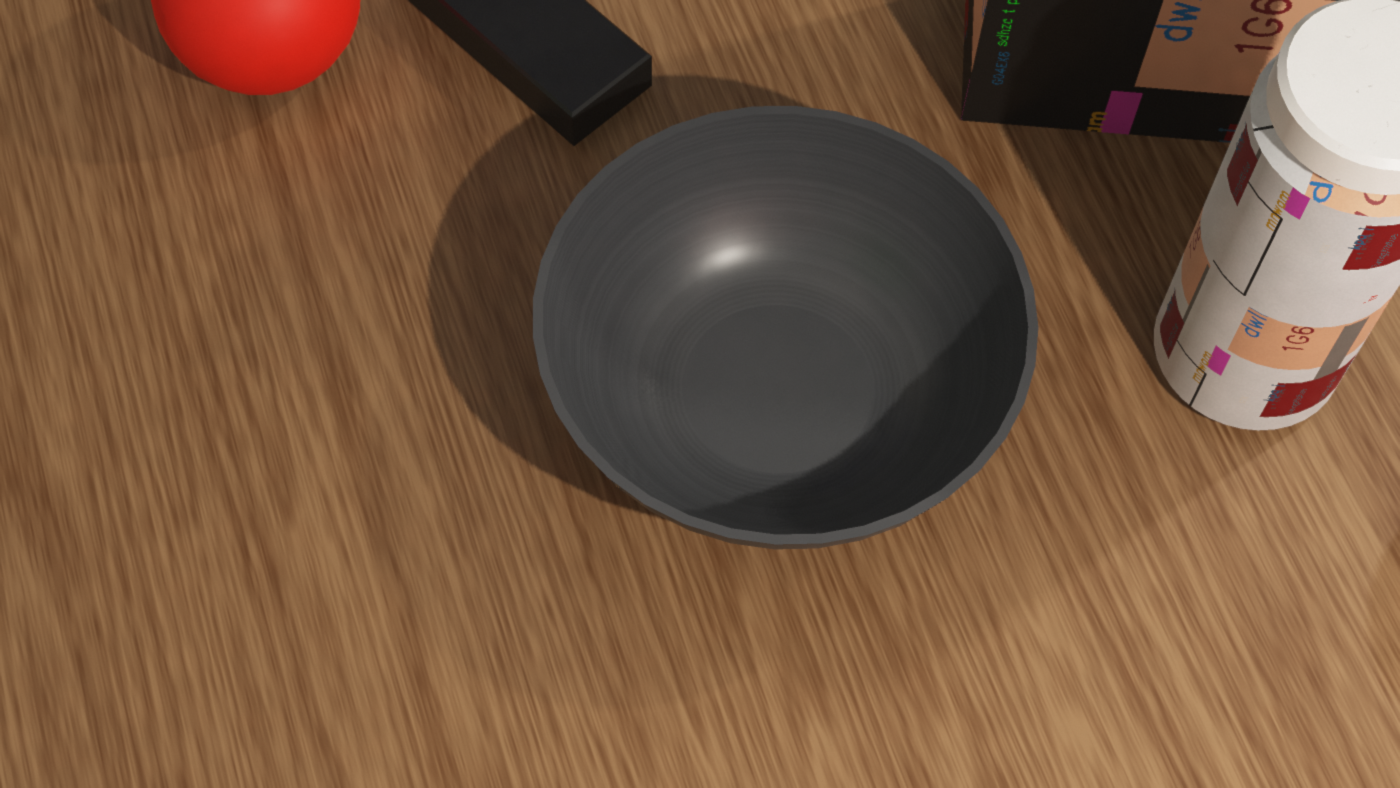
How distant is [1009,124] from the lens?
0.706 meters

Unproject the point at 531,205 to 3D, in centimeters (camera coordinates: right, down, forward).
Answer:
(-5.6, -6.3, 68.9)

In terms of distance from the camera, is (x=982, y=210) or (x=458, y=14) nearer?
(x=982, y=210)

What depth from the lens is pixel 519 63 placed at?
693mm

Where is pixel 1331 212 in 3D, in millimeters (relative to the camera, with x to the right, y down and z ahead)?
(165, -47, 541)

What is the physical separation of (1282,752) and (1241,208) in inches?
6.34

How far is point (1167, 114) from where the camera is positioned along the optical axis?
2.275ft

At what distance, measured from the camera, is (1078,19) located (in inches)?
25.74

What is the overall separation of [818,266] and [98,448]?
0.768 feet

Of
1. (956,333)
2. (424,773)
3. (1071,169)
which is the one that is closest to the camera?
(424,773)

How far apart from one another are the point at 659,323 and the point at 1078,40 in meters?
0.162

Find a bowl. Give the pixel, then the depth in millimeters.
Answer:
[785,326], 664 millimeters

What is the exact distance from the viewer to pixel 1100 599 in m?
0.626

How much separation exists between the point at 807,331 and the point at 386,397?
13.5 cm

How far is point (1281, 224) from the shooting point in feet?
1.826

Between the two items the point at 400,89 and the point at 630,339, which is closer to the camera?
the point at 630,339

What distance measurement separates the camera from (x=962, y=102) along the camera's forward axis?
2.319 ft

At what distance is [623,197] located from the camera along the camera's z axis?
0.644m
